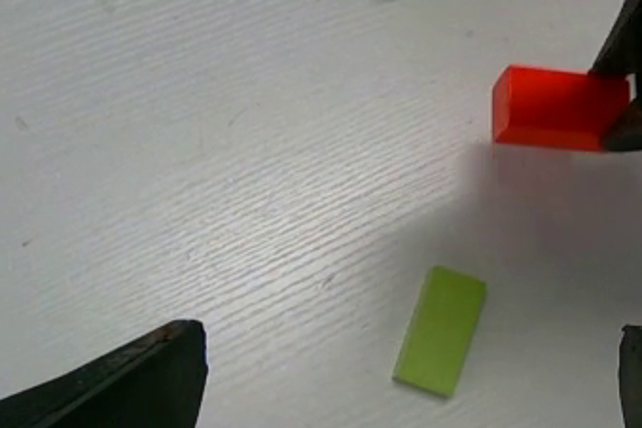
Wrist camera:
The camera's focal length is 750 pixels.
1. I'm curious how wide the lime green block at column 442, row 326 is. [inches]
1.0in
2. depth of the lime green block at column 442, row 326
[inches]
12.1in
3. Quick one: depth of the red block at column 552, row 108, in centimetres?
28.1cm
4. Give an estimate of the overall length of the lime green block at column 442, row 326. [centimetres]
4.9cm
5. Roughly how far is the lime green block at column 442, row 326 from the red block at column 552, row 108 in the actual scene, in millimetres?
98mm
